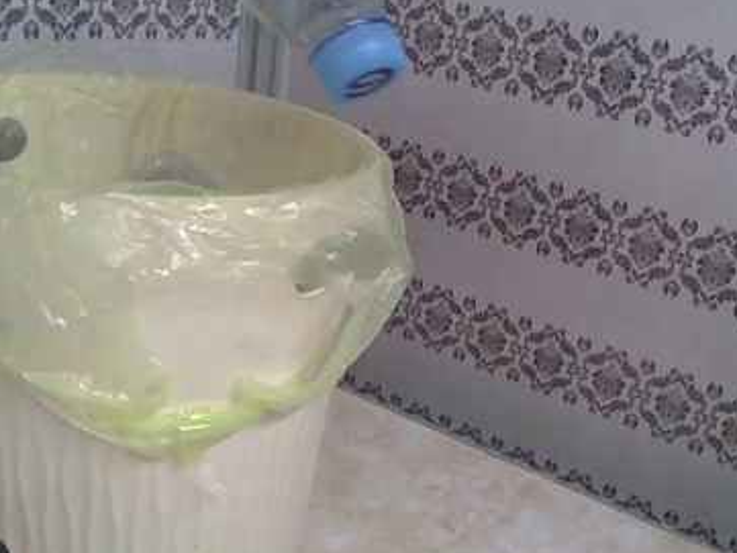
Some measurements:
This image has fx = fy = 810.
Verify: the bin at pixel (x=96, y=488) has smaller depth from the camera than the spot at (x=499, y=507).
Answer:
Yes.
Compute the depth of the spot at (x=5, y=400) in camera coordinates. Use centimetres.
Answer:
35cm.
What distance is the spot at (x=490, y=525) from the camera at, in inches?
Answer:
25in.
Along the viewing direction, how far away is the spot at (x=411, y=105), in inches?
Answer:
30in.
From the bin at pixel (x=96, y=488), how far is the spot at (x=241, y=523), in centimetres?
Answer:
8cm.
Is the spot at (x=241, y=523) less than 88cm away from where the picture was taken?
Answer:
Yes.
